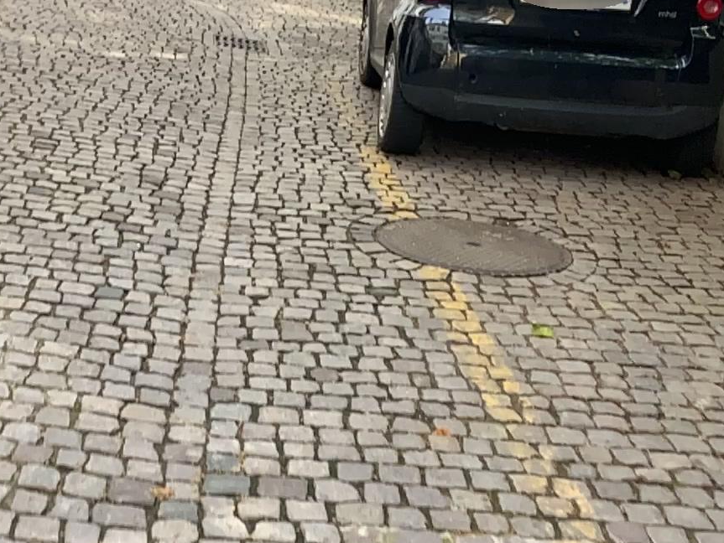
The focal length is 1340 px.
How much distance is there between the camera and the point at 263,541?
2.79m

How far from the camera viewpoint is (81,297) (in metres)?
4.01

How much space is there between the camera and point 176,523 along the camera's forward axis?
9.23 feet

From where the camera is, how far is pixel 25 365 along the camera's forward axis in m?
3.45

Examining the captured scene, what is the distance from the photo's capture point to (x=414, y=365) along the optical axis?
3850mm

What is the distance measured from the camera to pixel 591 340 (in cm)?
423

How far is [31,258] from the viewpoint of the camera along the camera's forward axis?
14.0ft
